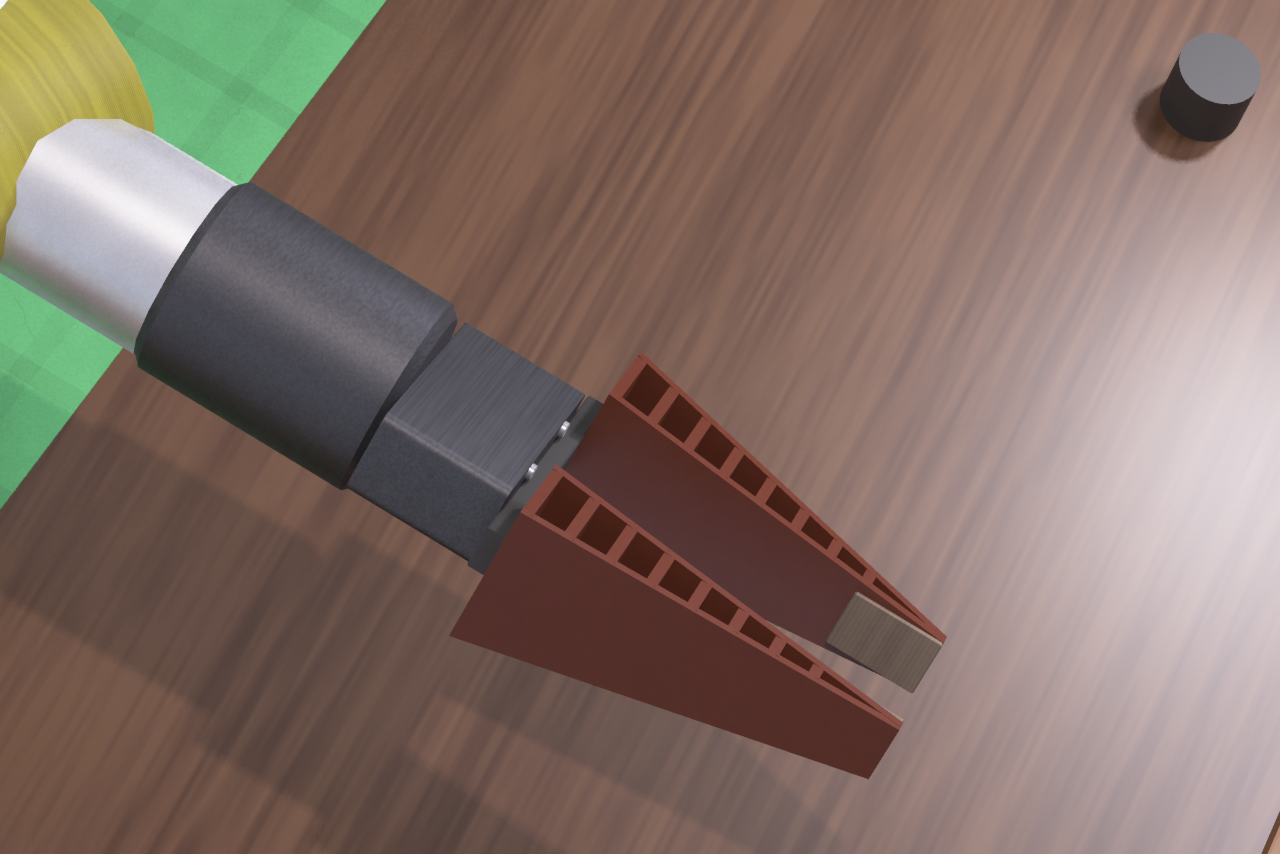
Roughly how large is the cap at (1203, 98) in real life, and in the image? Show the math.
True span ≈ 3.6 cm
Endpoints: (1184, 135), (1235, 39)
Span in the image = sqrt((1235 - 1184)^2 + (135 - 39)^2) = 109 px
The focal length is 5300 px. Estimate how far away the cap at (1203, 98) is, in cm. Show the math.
Distance from the camera = focal length * true span / span in the image = 5300 * 3.6 / 109 = 175.0 cm
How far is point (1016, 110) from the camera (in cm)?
173.7
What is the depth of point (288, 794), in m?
1.56
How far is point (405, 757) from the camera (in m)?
1.58
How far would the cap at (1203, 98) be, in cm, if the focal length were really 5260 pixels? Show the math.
Distance from the camera = focal length * true span / span in the image = 5260 * 3.6 / 109 = 173.7 cm
